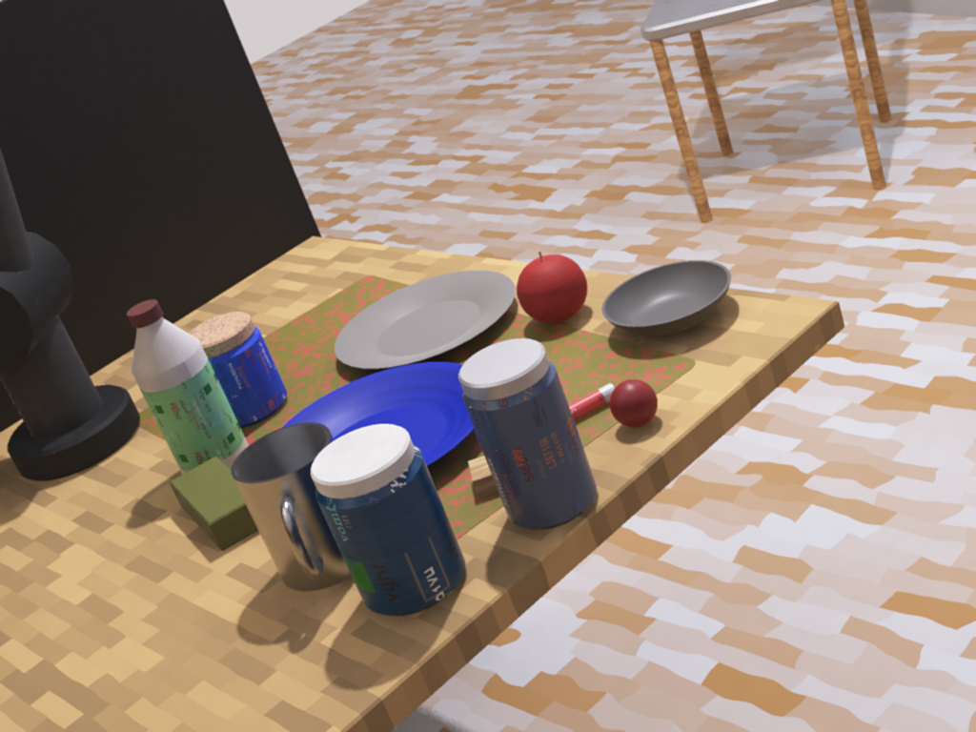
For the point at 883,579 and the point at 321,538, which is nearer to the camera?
the point at 321,538

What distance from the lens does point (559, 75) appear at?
462.1 cm

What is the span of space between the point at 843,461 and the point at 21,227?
1352 millimetres

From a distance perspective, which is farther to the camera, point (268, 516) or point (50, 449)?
point (50, 449)

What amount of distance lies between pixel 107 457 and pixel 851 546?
1101mm

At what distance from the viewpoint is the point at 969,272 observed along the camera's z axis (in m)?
2.679

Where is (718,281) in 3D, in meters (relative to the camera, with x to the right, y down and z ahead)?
(0.214, -0.078, 1.361)

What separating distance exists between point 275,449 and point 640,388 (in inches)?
11.80

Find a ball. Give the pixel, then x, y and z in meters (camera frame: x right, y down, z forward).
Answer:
(633,403), at (0.118, 0.031, 1.189)

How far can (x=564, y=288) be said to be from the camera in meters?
1.398

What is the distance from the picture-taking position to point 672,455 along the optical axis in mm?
1174

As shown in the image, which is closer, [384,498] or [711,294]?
[384,498]

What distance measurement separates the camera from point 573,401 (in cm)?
128.7

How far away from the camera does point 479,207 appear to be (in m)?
3.817

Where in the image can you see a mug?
(291, 505)

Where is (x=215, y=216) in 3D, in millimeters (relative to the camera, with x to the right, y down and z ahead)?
(-335, -184, 1805)

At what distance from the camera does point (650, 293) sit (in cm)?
139.8

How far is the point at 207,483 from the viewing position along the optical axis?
4.305 feet

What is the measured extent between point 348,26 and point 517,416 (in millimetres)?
5476
